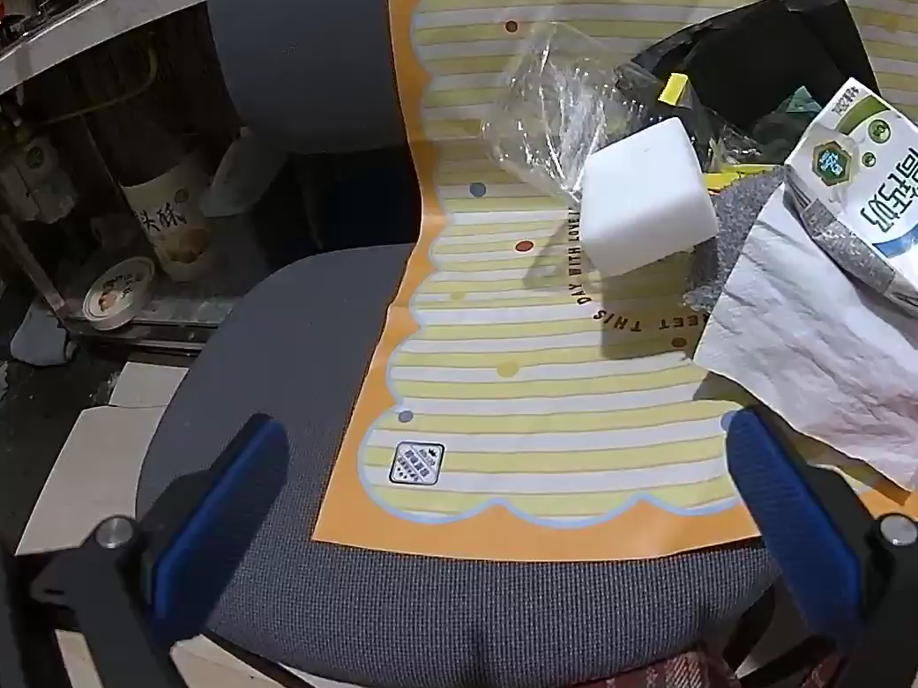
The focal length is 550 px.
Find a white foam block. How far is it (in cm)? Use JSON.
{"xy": [651, 195], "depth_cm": 26.6}
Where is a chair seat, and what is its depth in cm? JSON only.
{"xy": [421, 609], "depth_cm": 23.2}
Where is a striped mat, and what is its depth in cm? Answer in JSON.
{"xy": [510, 397], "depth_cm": 33.0}
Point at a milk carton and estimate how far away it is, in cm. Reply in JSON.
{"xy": [898, 203], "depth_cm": 21.1}
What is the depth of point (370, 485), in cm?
28.9
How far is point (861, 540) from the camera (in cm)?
6.4
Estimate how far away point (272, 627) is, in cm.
22.8
